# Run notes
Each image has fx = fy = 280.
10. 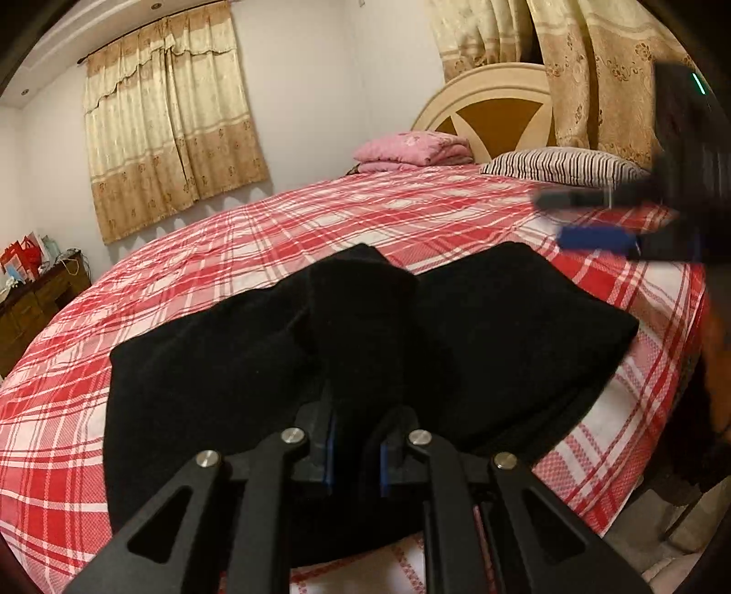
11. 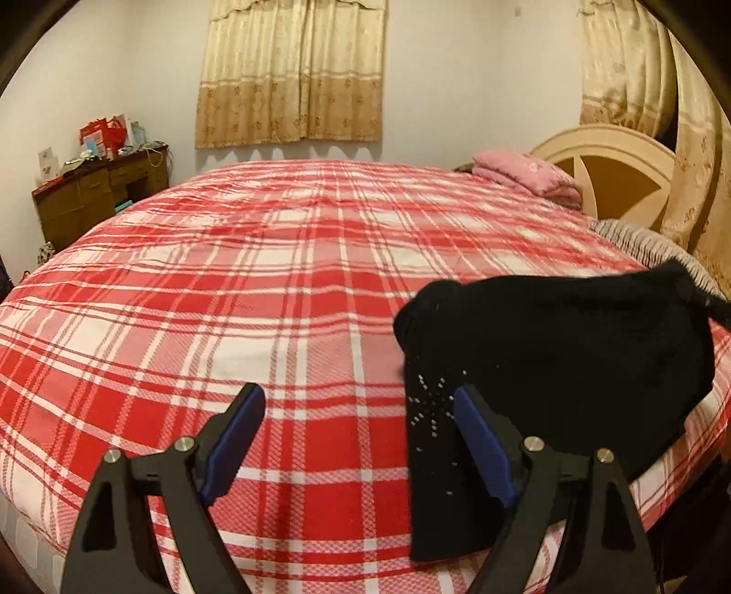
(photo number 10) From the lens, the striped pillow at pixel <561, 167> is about 59 cm away.
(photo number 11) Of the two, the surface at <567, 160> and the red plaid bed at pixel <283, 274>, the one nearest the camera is the red plaid bed at pixel <283, 274>.
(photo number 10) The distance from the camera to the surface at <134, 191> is 151 cm.
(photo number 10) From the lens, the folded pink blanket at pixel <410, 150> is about 115 cm away.
